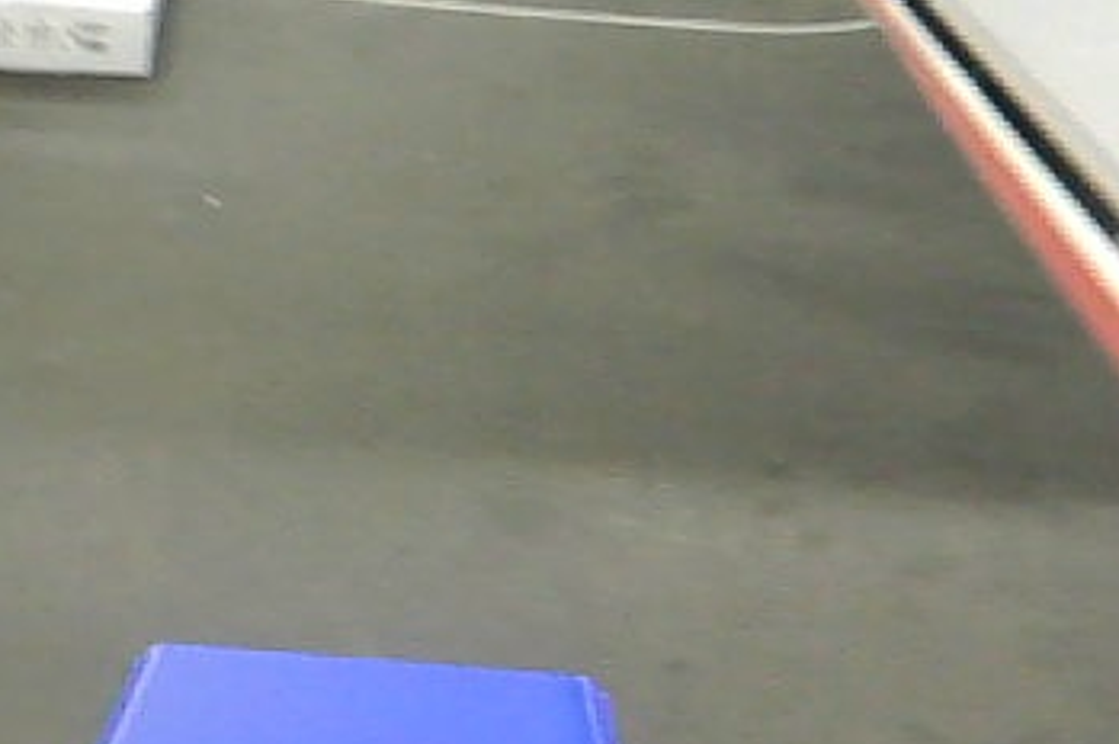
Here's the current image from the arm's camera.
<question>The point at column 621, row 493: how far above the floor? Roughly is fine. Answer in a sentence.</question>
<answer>It's 0 inches up.</answer>
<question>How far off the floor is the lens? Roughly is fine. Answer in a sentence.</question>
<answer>It's 13 inches up.</answer>
